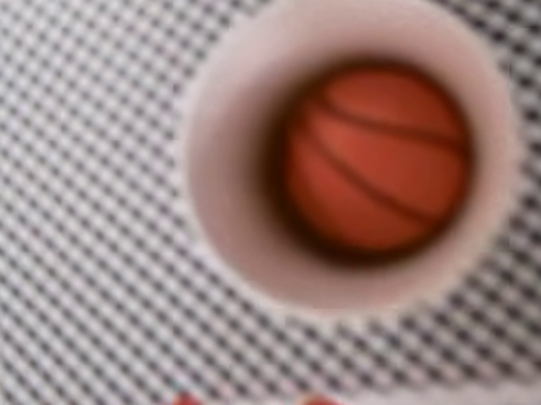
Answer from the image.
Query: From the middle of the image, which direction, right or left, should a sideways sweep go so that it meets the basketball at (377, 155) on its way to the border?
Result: Right
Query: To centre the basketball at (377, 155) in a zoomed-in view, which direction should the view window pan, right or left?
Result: Right
